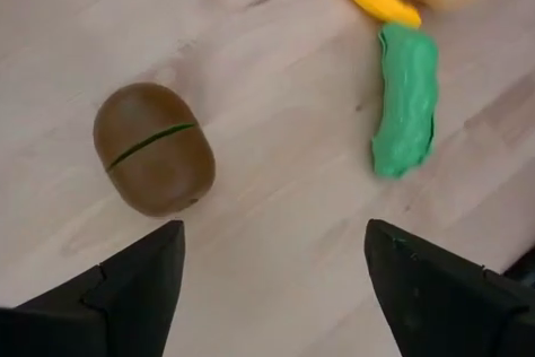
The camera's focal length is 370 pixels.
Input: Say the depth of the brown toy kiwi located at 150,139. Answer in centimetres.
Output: 16 centimetres
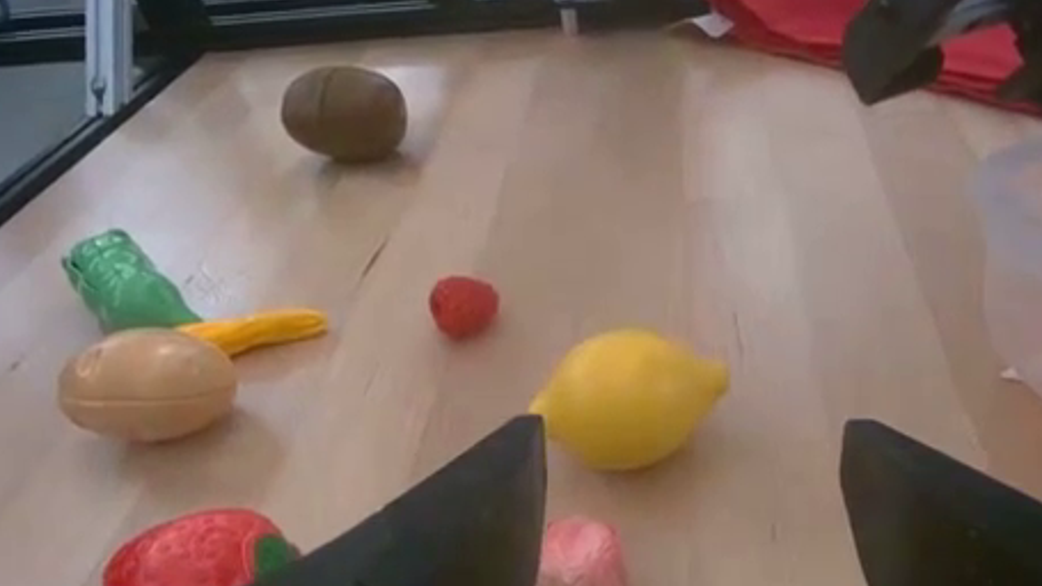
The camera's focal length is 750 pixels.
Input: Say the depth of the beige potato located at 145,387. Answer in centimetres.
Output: 25 centimetres
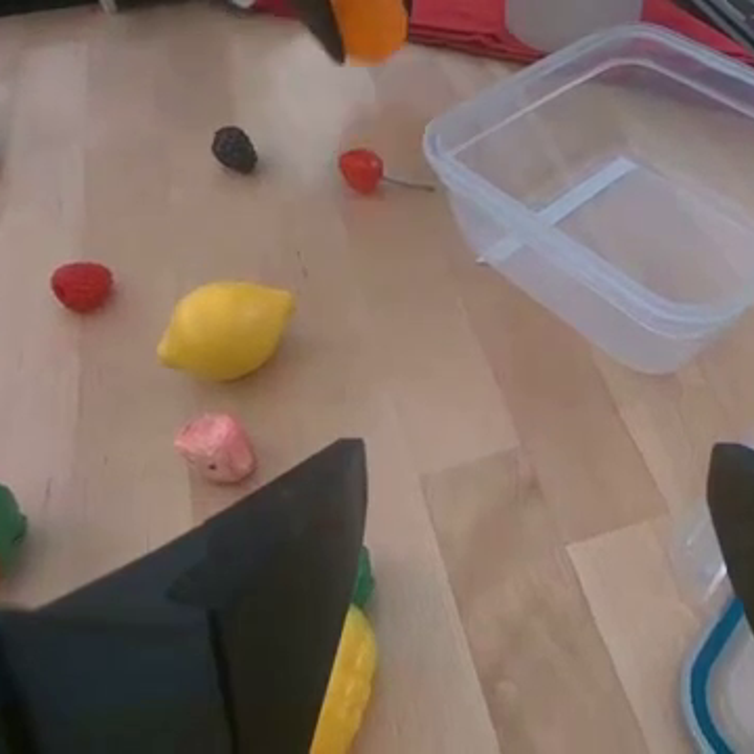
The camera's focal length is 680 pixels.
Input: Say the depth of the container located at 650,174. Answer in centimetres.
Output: 41 centimetres
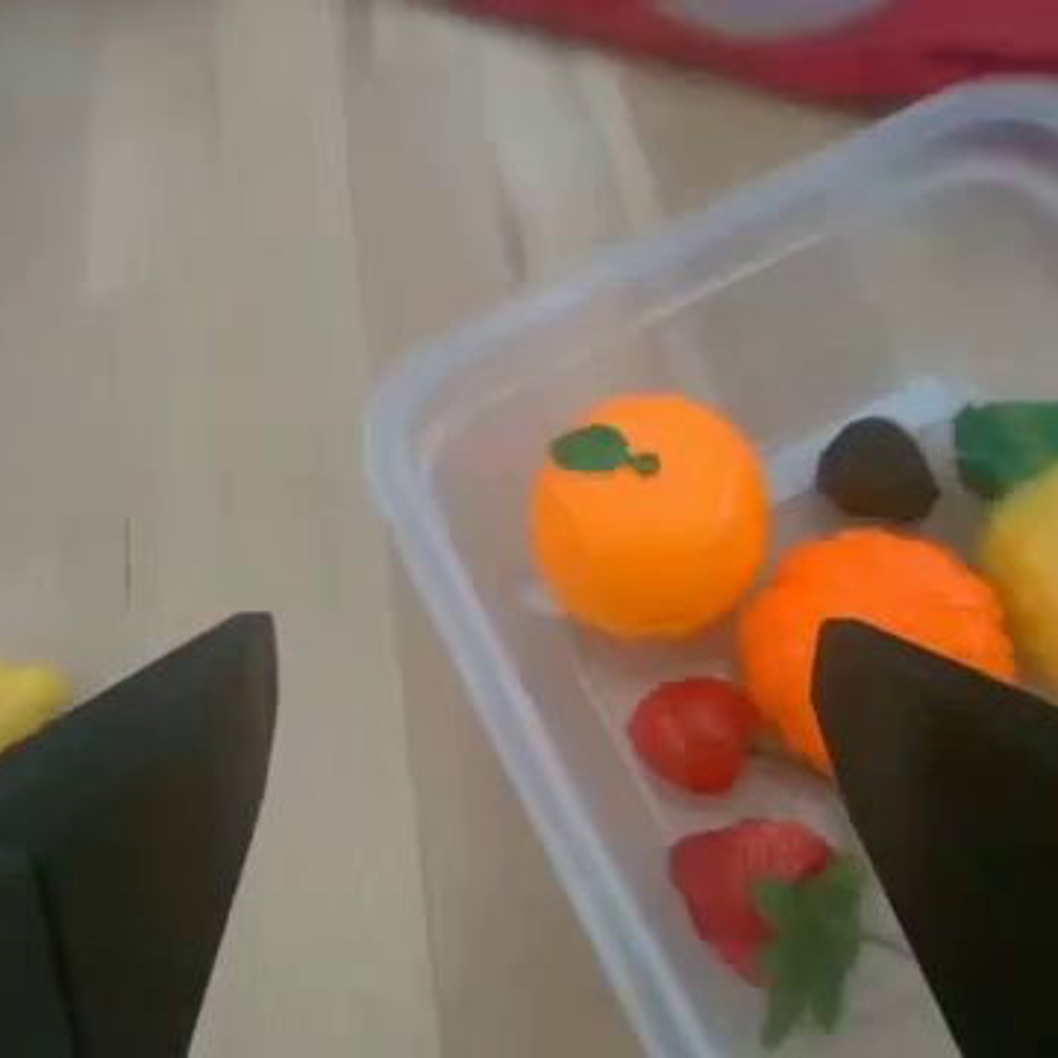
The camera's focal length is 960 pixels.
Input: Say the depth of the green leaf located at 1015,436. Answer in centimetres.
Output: 21 centimetres
